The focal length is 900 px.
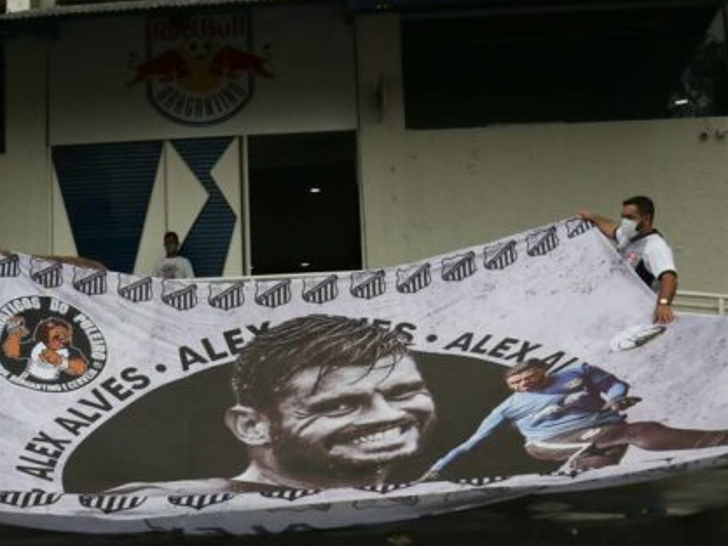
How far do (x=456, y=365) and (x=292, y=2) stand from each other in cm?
595

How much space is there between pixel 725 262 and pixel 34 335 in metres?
8.22

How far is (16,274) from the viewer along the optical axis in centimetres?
532

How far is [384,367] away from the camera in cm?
502

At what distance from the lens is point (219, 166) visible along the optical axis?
10.9 metres

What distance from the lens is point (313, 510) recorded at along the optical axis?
3841 mm

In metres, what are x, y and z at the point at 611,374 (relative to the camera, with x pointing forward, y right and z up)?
(4.81, 1.28, -0.53)

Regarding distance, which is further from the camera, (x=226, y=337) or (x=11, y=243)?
(x=11, y=243)

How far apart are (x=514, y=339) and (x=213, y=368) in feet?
5.60

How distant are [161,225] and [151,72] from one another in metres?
1.92

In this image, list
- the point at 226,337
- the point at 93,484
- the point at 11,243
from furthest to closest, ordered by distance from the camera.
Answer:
the point at 11,243, the point at 226,337, the point at 93,484

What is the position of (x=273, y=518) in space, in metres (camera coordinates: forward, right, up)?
(3.96, -0.41, -1.10)

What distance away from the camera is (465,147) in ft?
35.4

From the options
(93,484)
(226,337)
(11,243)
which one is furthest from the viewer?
(11,243)

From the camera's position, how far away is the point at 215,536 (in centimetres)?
426

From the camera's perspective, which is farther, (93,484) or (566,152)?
(566,152)

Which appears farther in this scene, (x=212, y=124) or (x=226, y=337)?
(x=212, y=124)

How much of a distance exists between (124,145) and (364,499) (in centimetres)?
806

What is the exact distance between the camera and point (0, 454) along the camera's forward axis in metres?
4.30

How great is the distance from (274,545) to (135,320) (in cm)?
172

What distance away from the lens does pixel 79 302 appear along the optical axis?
5.27 metres

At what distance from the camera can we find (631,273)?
216 inches

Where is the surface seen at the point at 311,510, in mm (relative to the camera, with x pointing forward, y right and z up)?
(3838, -227, -1027)
